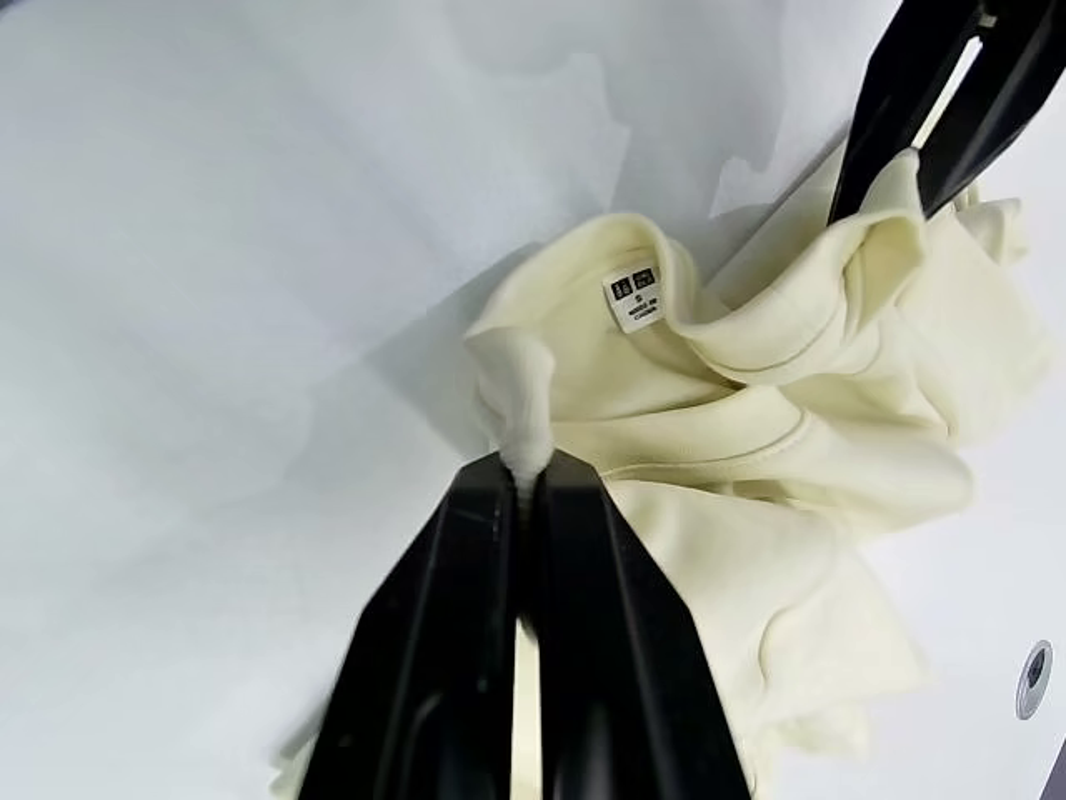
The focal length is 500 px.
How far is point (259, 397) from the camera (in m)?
0.10
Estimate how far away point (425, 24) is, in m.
0.11
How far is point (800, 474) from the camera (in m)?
0.14
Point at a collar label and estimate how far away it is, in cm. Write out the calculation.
Position in the image: (633, 297)
Edge pixels: (627, 274), (644, 325)
Apparent size = √((644 − 627)² + (325 − 274)²) = 54 px
Real size ≈ 1.4 cm
Depth = focal length × real size ÷ apparent size = 500 × 1.4 ÷ 54 = 13.0 cm
